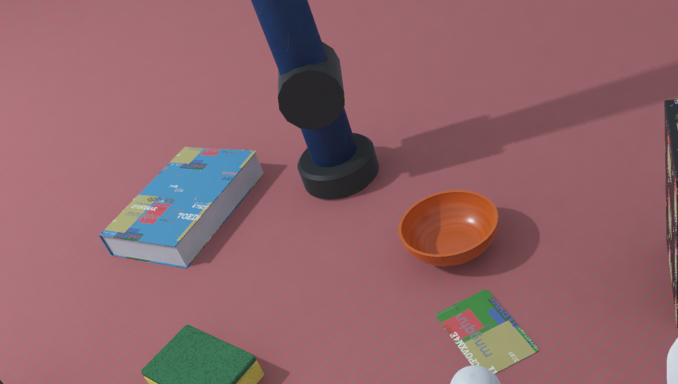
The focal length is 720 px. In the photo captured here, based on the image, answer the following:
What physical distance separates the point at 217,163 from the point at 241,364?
337 millimetres

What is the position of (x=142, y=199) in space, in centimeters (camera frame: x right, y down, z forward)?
(-24.1, 0.9, 88.4)

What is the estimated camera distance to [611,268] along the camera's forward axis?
2.089ft

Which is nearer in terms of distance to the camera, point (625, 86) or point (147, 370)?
point (147, 370)

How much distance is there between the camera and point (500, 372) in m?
0.58

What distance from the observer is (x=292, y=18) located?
2.357 ft

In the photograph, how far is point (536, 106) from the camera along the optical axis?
86.8 cm

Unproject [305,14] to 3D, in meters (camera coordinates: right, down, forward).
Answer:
(-0.033, -0.180, 0.727)

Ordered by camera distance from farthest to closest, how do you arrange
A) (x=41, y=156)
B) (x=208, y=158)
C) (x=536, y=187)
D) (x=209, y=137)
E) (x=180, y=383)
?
1. (x=41, y=156)
2. (x=209, y=137)
3. (x=208, y=158)
4. (x=536, y=187)
5. (x=180, y=383)

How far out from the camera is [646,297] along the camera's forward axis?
602 millimetres

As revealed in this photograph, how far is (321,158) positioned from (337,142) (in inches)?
1.09

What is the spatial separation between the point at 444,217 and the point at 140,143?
0.54 metres

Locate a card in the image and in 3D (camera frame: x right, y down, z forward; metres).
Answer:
[486,332], at (0.127, 0.120, 0.618)

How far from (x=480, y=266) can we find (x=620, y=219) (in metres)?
0.14

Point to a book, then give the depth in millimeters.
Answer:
(183,206), 846 millimeters

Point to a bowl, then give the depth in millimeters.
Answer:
[448, 227], 733 millimeters

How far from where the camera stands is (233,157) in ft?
2.97

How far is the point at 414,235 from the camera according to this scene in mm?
723

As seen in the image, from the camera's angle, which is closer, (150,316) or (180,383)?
(180,383)

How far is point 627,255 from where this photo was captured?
64.3 cm
